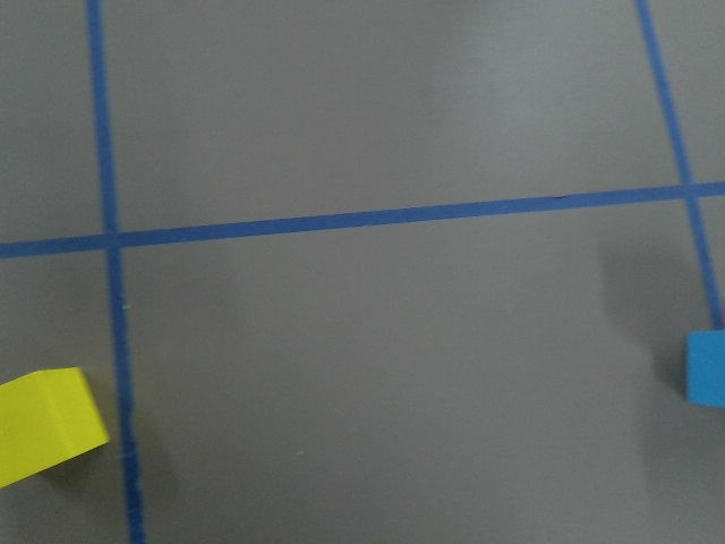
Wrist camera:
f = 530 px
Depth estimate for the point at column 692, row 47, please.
0.373 m
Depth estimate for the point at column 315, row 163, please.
0.351 m
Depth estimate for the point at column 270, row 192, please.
0.347 m
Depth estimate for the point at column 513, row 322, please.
0.345 m
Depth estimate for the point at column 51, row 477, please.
0.322 m
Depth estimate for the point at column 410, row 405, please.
0.336 m
